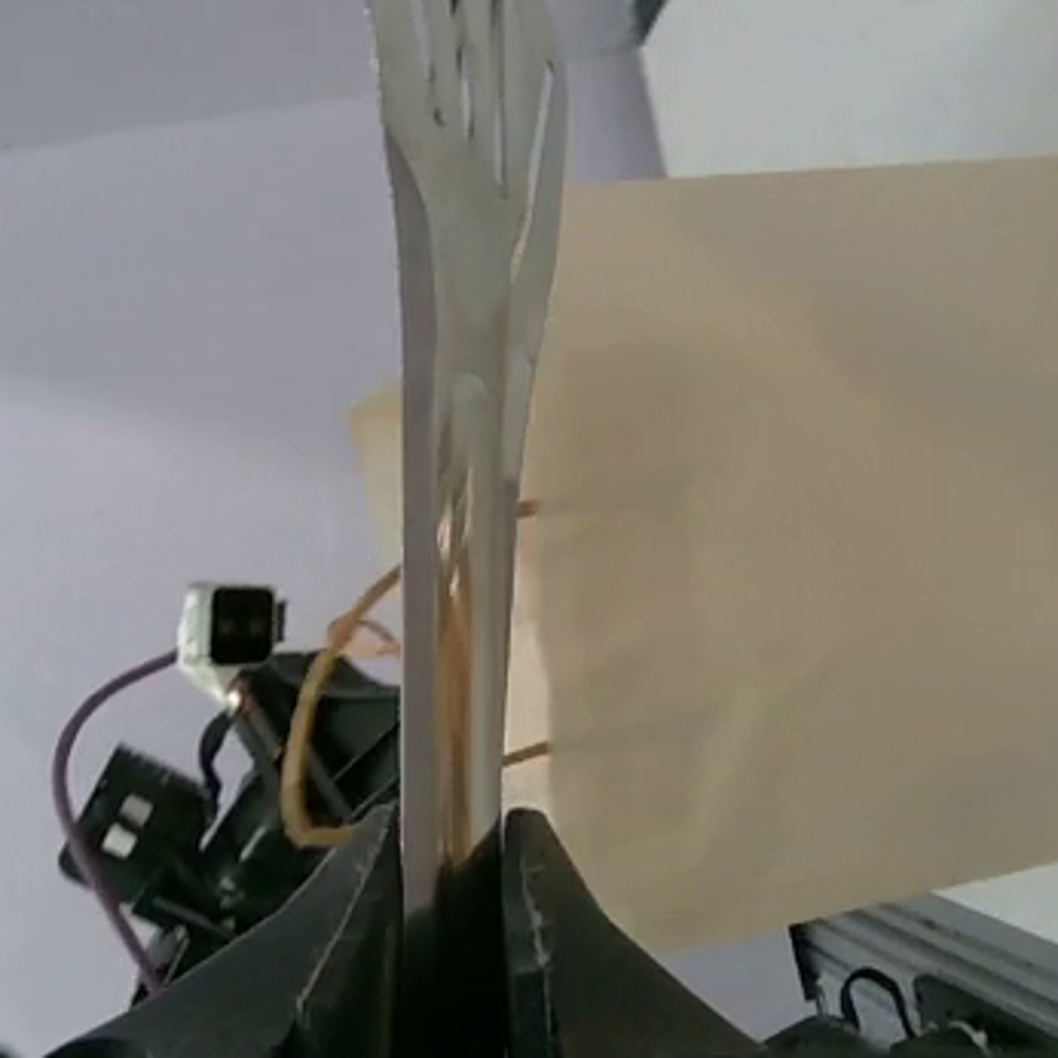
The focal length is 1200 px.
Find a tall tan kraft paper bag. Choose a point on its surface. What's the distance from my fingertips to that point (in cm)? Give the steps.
Where the fingertips would meet: pixel (460, 821), depth ≈ 14.9 cm
Tall tan kraft paper bag: pixel (882, 625), depth ≈ 43.2 cm
Forward = object depth − fingertip depth = 43.2 − 14.9 = 28.3 cm
Right of the fingertips ≈ 14.0 cm
Down from the fingertips ≈ -3.9 cm
Total distance = √(forward² + right² + down²) = √(28.3² + 14.0² + (-3.9)²) = 31.8 cm
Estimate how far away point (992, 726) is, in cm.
44.9
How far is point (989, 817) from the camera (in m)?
0.452
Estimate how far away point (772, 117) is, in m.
0.779
